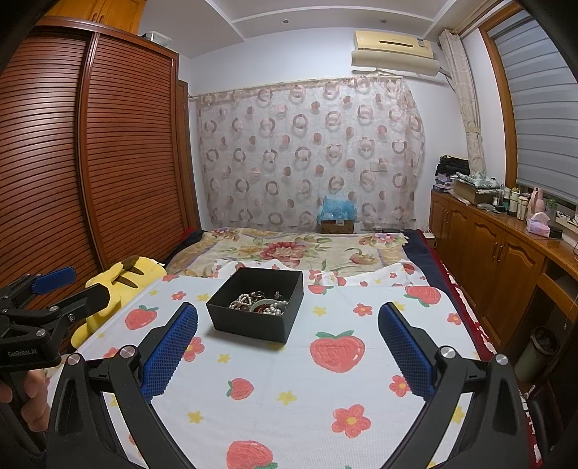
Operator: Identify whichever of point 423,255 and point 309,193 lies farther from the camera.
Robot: Point 309,193.
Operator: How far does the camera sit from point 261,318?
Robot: About 0.30 meters.
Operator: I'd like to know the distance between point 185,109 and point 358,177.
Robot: About 1.97 meters.
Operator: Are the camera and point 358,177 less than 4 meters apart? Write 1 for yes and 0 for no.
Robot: 1
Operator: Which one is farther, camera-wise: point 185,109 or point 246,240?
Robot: Point 185,109.
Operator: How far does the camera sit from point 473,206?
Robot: About 1.18 meters.
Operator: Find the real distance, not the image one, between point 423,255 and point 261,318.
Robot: About 1.10 meters.
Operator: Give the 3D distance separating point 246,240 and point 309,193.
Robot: About 0.97 meters.
